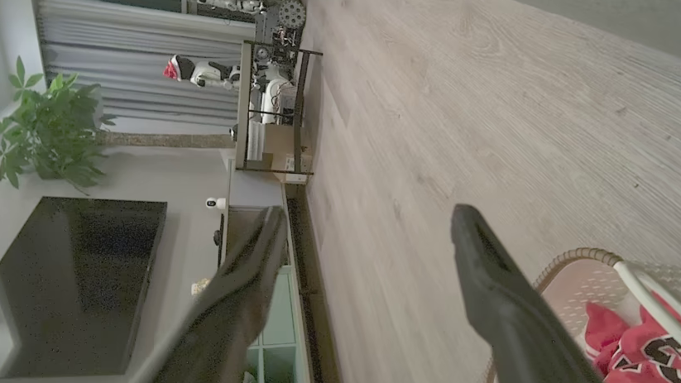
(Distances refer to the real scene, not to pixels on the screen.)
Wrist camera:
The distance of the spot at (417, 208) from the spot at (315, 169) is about 1467 mm.
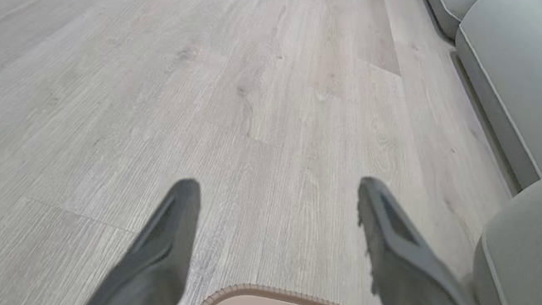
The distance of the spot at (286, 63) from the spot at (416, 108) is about 440 mm.
